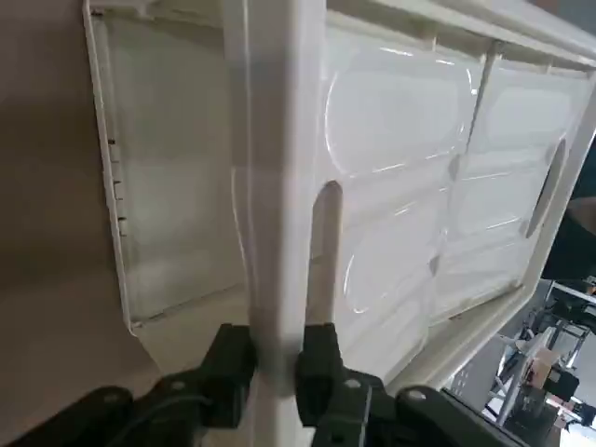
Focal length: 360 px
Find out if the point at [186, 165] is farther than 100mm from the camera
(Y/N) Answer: Y.
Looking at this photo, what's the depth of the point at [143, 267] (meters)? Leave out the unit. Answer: 0.339
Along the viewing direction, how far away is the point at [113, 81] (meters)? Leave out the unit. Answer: 0.272
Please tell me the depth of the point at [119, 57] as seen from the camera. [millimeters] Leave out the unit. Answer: 270
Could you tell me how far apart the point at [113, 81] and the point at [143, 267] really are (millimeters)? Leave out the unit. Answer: 164
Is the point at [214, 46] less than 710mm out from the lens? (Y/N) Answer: Y.
